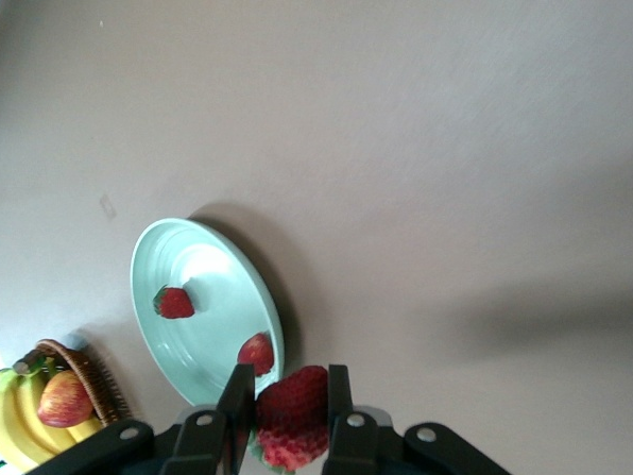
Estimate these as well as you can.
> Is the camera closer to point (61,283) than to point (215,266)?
nope
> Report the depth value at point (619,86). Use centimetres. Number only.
17.7
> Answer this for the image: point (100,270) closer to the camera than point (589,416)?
nope
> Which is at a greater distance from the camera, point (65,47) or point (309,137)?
point (65,47)
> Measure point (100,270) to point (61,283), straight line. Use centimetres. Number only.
13.2
